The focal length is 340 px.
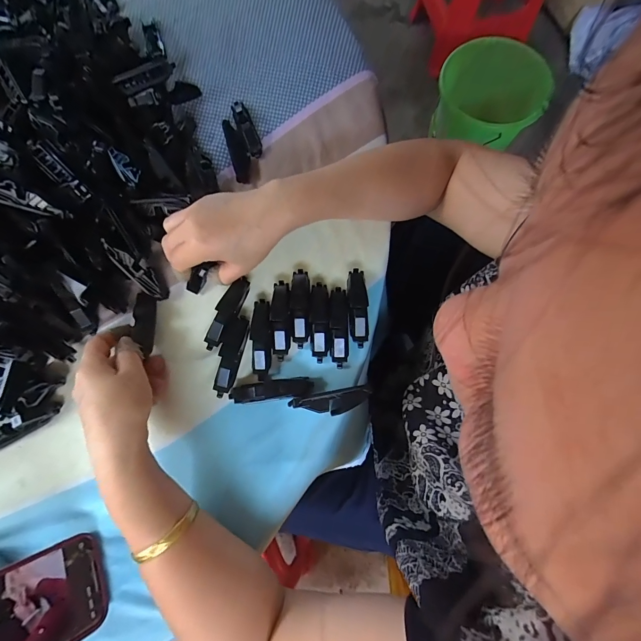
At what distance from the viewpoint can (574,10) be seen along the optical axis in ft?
4.565

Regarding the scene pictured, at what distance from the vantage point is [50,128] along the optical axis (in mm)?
336

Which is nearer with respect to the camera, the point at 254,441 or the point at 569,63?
the point at 254,441

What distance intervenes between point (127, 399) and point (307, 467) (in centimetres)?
17.2

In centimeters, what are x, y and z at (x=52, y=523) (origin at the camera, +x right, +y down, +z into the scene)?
(-24.7, 18.7, 31.4)

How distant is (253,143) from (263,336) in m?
0.227

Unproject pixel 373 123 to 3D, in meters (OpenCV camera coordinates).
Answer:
(0.063, -0.234, 0.404)

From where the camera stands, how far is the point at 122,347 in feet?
1.026

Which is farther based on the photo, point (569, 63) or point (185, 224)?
point (569, 63)

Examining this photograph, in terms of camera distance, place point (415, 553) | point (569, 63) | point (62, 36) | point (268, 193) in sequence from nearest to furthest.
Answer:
point (415, 553) < point (268, 193) < point (62, 36) < point (569, 63)

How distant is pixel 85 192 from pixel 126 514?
28.2 centimetres

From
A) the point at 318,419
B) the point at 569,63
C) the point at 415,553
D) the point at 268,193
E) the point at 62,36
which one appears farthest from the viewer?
the point at 569,63

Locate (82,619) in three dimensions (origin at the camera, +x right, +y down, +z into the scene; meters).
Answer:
(-0.198, 0.249, 0.283)

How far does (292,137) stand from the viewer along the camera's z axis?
388mm

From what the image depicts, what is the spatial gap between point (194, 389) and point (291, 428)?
104 millimetres

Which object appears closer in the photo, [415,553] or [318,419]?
[415,553]

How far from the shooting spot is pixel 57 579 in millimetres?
281

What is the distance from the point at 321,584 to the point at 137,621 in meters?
0.898

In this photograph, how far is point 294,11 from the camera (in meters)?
0.506

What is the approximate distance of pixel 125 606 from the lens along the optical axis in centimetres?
30.2

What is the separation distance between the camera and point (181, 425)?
0.330 m

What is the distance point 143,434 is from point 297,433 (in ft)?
0.440

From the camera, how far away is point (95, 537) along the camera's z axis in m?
0.309
